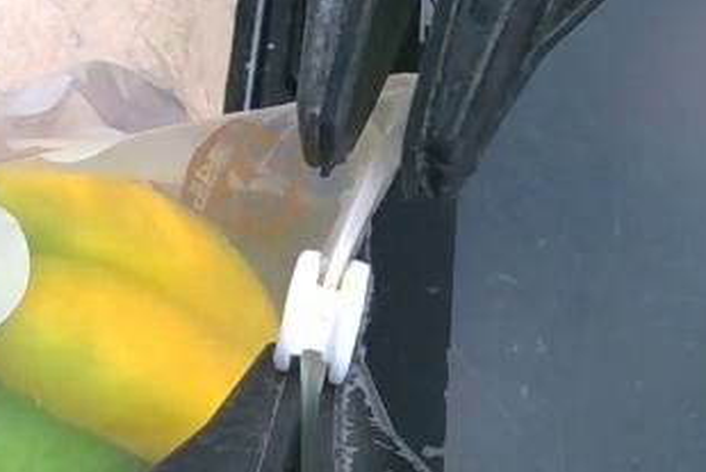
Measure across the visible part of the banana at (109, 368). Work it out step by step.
Actual span ≈ 3.3 cm
Endpoints: (82, 427), (146, 289)
Apparent span = √((146 − 82)² + (427 − 289)²) = 152 px
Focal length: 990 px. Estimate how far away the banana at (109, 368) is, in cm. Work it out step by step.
Depth = focal length × actual span / apparent span = 990 × 3.3 / 152 = 21.5 cm
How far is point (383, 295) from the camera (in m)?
0.466
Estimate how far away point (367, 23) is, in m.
0.112
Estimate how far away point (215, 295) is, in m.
0.220
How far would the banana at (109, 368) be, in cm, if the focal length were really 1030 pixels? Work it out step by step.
Depth = focal length × actual span / apparent span = 1030 × 3.3 / 152 = 22.4 cm
